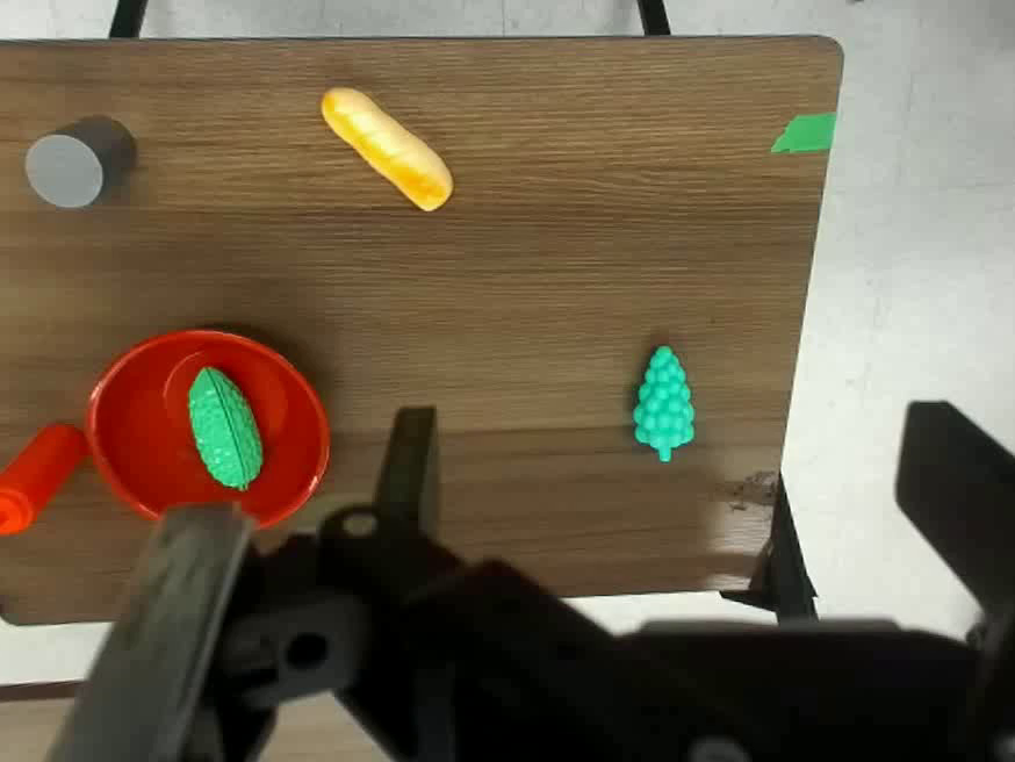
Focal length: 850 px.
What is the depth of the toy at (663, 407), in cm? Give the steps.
True span ≈ 8.6 cm
Endpoints: (663, 346), (663, 461)
Apparent span = 461 − 346 = 115 px
Depth = focal length × true span / apparent span = 850 × 8.6 / 115 = 63.6 cm
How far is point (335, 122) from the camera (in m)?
0.54
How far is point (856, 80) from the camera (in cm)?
128.7
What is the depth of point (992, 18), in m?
1.27
